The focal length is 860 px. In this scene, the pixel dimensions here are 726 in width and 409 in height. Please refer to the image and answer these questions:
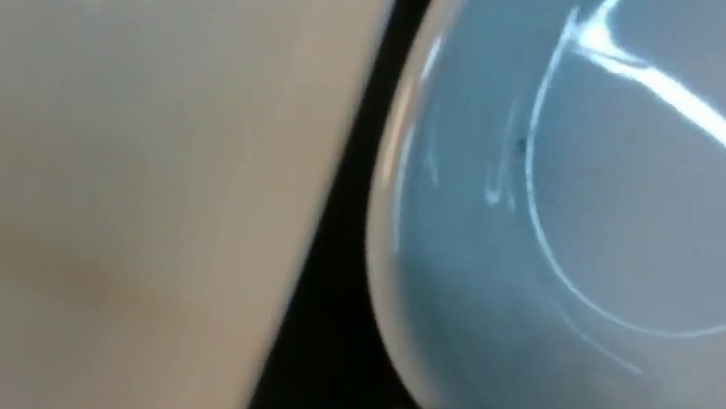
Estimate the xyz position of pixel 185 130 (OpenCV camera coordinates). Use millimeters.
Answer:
(-27, -11, 132)

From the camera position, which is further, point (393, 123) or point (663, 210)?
point (663, 210)

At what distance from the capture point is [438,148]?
0.128m

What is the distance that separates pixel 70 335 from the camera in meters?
0.133

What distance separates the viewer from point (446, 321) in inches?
5.09

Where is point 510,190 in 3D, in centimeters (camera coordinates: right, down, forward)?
(2.4, -0.2, 14.2)

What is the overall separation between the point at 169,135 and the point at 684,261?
0.296 feet

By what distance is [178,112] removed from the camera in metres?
0.131

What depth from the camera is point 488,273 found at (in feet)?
0.453

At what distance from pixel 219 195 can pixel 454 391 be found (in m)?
0.047

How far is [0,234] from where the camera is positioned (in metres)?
0.129

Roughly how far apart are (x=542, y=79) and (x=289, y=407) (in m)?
0.067

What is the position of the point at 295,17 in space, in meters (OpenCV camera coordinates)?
(-0.010, -0.028, 0.132)

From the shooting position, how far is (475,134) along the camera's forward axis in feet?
0.443

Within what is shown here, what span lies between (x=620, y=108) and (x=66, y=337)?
97 millimetres

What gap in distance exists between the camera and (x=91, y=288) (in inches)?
5.22

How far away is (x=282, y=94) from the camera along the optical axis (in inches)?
5.27

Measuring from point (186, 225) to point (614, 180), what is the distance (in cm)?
7.1

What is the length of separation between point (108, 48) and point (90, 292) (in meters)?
0.038
